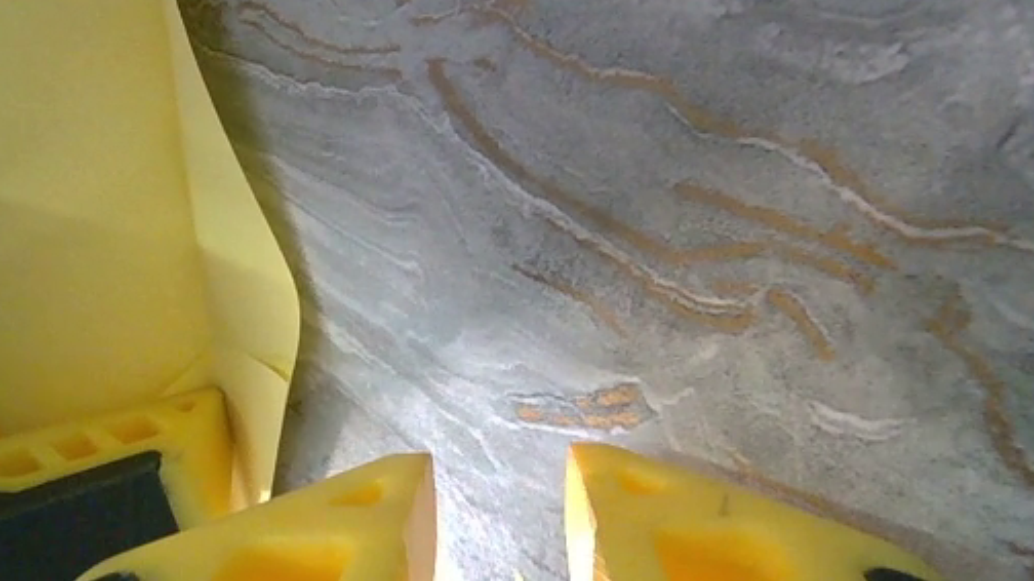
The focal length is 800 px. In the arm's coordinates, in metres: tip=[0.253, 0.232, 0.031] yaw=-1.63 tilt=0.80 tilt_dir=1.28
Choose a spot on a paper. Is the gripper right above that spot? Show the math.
Paper: pixel (21, 163)
Going straight down, the gripper lands at: (592, 427)
Offset right in the image ≈ -0.102 m
Offset up in the image ≈ 0.026 m
Image right, in the arm's axes = (cos(yaw), sin(yaw)) = (cos(-1.63), sin(-1.63)) = (-0.059, -0.998)
Image up, in the arm's axes = (-sin(yaw), cos(yaw)) = (0.998, -0.059)
Move = offset right × image right + offset up × image up = -0.102 × (-0.059, -0.998) + 0.026 × (0.998, -0.059) = (0.032, 0.100) m
Goal = tip + move = (0.253, 0.232) + (0.032, 0.100) = (0.285, 0.332) m
Distance to move = √(0.032² + 0.100²) = 0.105 m
Lined up (within 0.02 m)? 0.105 ≥ 0.02, so no
